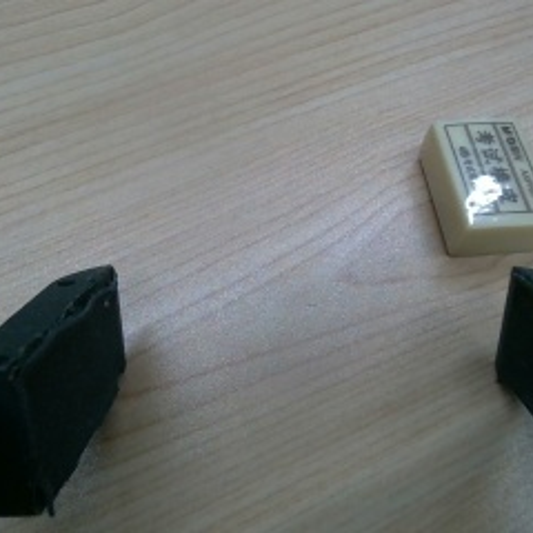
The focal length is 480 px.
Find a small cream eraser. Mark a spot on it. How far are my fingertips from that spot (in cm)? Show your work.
Where the fingertips would meet: pixel (305, 298), depth ≈ 11.4 cm
Small cream eraser: pixel (491, 194), depth ≈ 10.9 cm
Ahead = object depth − fingertip depth = 10.9 − 11.4 = -0.5 cm
Right of the fingertips ≈ 4.2 cm
Down from the fingertips ≈ -2.4 cm
Straight-line distance = √(ahead² + right² + down²) = √((-0.5)² + 4.2² + (-2.4)²) = 4.9 cm
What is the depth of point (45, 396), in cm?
6.5
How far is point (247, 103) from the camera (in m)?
0.139
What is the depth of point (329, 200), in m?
0.123
